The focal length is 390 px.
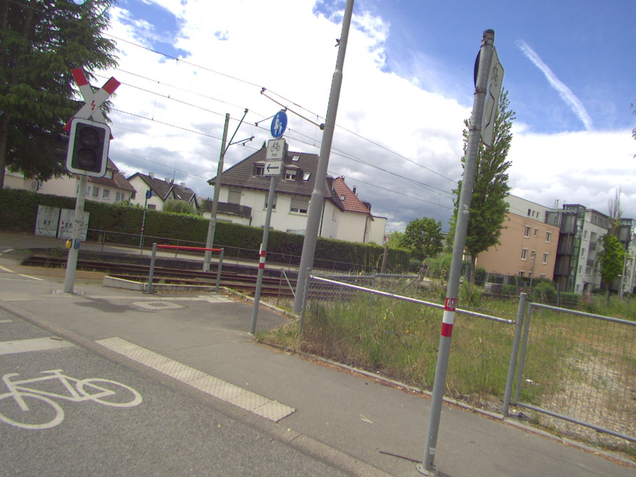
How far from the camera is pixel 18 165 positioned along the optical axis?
23508 millimetres

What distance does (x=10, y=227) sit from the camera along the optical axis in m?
18.8

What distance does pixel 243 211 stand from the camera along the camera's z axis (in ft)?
120

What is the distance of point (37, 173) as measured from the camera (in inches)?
813

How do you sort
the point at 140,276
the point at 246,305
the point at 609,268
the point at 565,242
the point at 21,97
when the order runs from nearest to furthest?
the point at 246,305 → the point at 140,276 → the point at 21,97 → the point at 565,242 → the point at 609,268

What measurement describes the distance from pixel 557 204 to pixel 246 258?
57833 millimetres

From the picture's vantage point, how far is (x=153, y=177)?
70.6 metres

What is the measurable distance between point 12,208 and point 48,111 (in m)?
5.16

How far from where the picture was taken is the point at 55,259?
14733 millimetres

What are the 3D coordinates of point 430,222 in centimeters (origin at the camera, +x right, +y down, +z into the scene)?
(1898, -252, 6487)

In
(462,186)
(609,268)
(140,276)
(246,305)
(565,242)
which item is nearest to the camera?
(246,305)

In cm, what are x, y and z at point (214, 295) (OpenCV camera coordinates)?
(-248, 132, 959)

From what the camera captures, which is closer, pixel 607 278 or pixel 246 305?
pixel 246 305

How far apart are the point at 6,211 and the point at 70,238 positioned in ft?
8.53

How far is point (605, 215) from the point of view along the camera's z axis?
2463 inches

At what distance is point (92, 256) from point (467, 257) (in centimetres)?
3910

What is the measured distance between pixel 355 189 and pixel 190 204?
92.1 ft

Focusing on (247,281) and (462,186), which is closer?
(247,281)

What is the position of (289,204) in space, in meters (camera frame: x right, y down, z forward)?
(-2.65, -3.14, 37.72)

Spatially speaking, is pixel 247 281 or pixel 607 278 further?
pixel 607 278

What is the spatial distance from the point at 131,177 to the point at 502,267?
5860cm

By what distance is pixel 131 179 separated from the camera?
67.9 metres

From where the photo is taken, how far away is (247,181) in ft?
127
